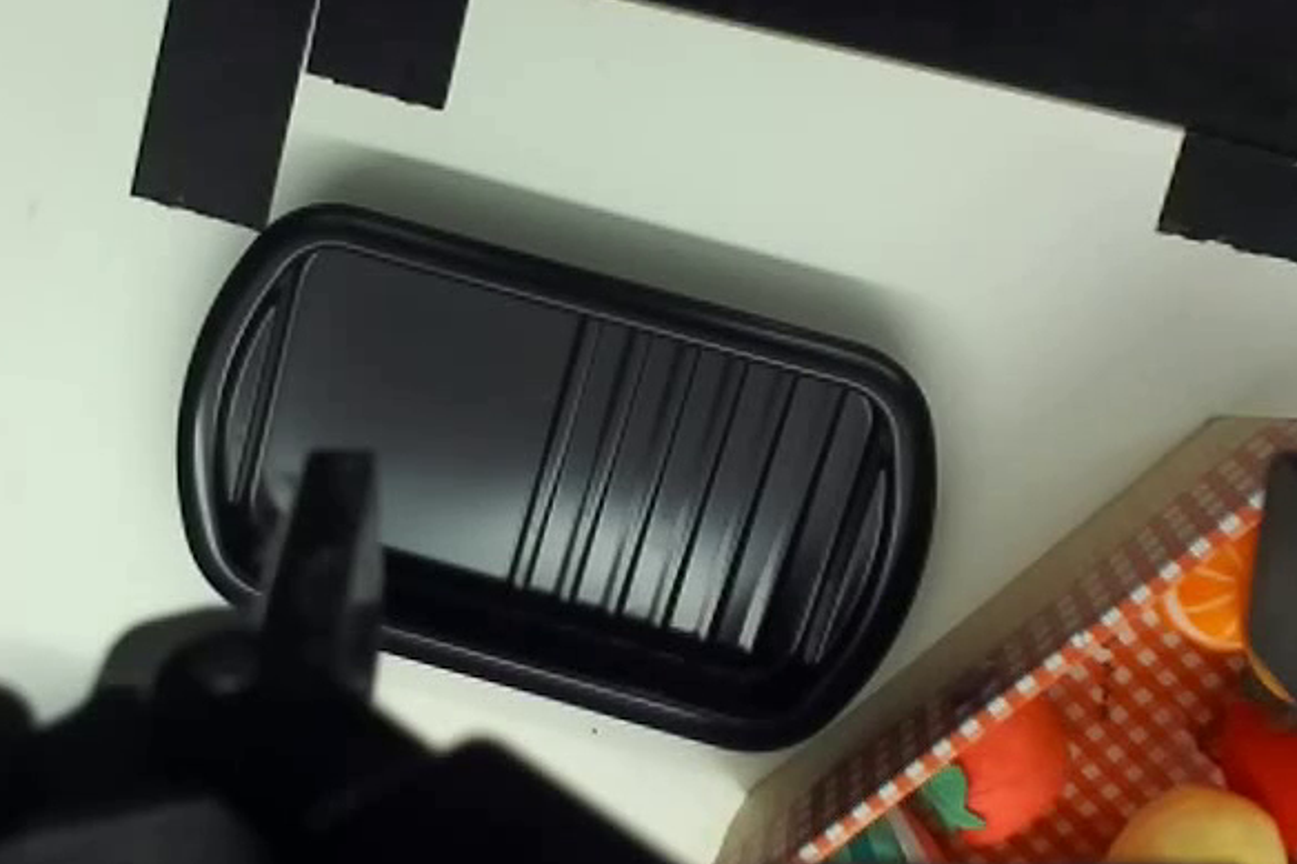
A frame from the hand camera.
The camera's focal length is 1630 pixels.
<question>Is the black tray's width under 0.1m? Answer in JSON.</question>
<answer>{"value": false}</answer>
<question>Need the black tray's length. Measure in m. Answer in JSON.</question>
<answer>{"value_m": 0.259}</answer>
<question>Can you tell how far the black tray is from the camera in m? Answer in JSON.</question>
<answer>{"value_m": 0.580}</answer>
